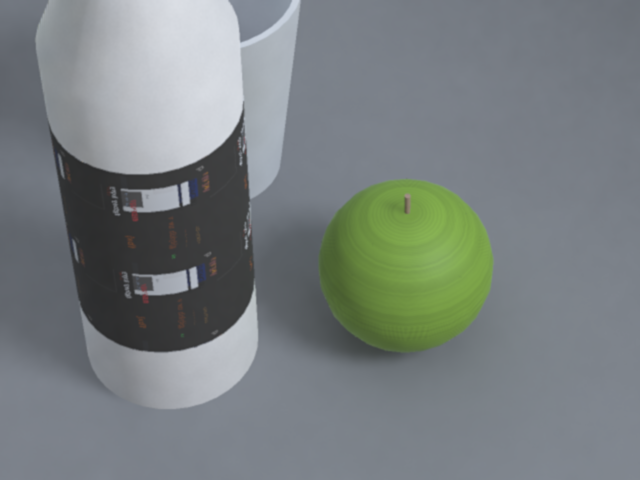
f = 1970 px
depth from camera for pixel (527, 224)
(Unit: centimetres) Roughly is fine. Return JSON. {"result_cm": 92}
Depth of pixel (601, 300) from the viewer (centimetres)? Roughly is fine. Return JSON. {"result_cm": 89}
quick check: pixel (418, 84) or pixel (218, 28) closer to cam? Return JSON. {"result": "pixel (218, 28)"}
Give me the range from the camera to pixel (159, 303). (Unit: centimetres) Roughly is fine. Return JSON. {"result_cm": 80}
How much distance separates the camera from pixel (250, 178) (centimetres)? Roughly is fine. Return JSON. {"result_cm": 92}
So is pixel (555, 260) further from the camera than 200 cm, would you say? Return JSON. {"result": false}
